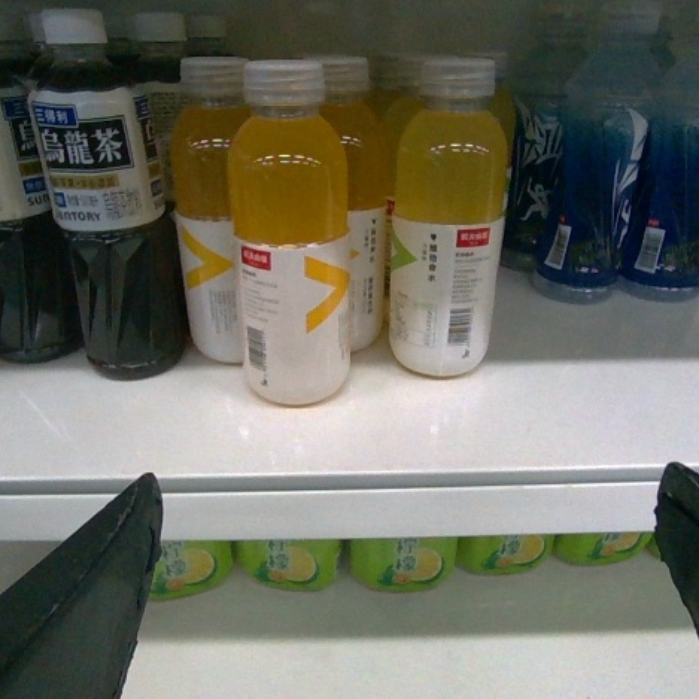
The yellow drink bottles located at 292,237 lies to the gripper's left.
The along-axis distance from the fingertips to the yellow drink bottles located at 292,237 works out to 8.4 in.
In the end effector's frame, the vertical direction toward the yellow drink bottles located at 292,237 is down.
